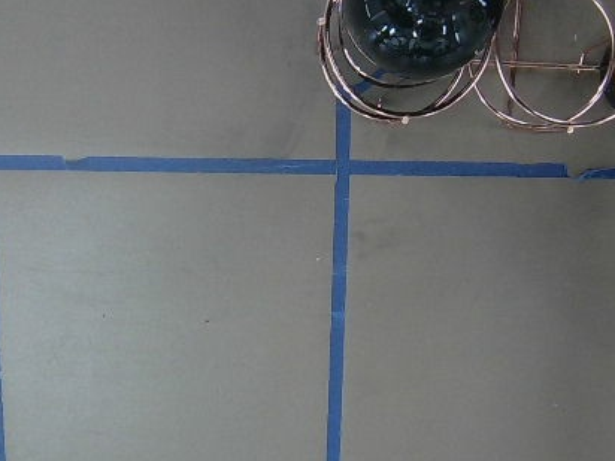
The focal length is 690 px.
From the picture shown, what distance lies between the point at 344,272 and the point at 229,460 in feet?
0.534

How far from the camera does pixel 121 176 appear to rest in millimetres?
472

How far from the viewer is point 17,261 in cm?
48.0

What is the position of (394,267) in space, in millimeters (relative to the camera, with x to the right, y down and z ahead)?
(61, 26, 480)

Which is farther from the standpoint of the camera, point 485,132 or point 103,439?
point 103,439

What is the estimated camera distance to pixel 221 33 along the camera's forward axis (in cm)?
45.9

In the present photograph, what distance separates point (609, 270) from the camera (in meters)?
0.479

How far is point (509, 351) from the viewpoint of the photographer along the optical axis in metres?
0.487

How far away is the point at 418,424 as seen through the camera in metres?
0.495

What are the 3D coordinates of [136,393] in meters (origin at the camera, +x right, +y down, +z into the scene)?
(-0.123, 0.117, 0.493)

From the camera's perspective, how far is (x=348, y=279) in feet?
1.578

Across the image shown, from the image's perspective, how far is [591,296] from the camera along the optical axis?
1.579ft

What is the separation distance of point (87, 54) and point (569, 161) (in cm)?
33.1

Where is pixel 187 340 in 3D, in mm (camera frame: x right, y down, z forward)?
(-85, 78, 487)

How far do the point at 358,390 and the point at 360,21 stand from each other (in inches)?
10.95

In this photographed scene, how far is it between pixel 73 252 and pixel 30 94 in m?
0.109

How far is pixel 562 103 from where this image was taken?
1.521 feet

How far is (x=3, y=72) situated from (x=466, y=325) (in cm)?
35.9

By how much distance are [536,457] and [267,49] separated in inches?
13.66

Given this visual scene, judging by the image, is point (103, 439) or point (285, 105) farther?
point (103, 439)
